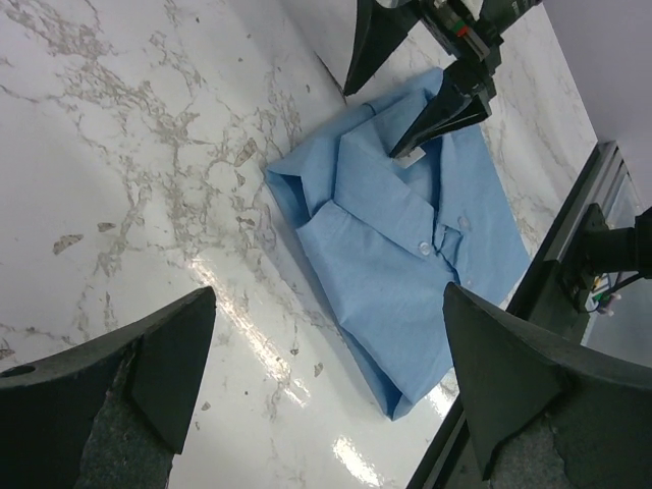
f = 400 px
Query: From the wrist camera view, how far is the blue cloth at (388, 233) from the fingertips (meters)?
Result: 0.175 meters
